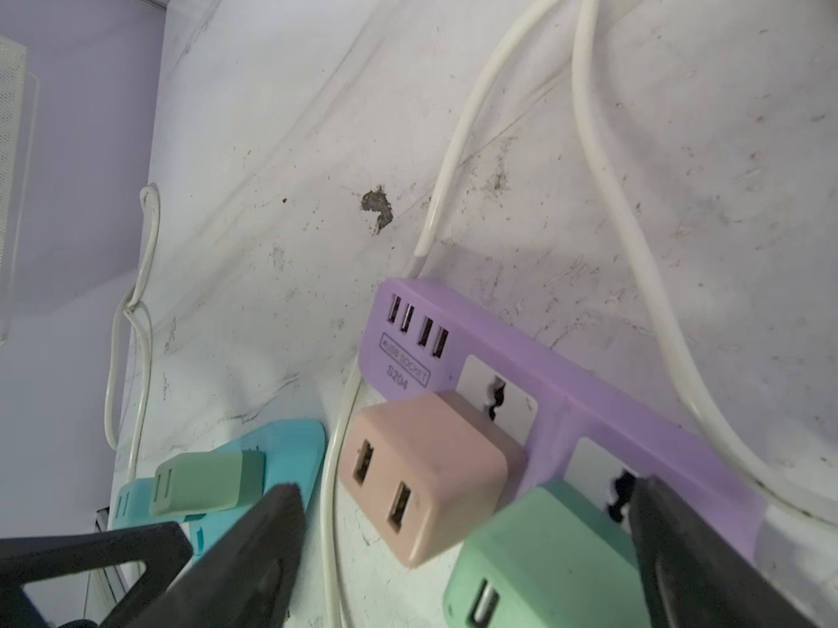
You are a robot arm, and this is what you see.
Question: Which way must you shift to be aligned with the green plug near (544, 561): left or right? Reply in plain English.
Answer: Right, I think.

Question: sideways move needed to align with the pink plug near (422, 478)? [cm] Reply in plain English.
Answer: Looks like 1.0 centimetres to the left.

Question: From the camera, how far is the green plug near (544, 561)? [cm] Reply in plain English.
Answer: The depth is 9.9 centimetres.

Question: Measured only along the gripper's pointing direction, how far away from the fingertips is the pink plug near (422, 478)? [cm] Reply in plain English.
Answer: 1.5 centimetres ahead.

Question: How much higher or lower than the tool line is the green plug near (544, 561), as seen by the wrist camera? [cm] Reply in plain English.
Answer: The green plug near (544, 561) is 1.6 centimetres down.

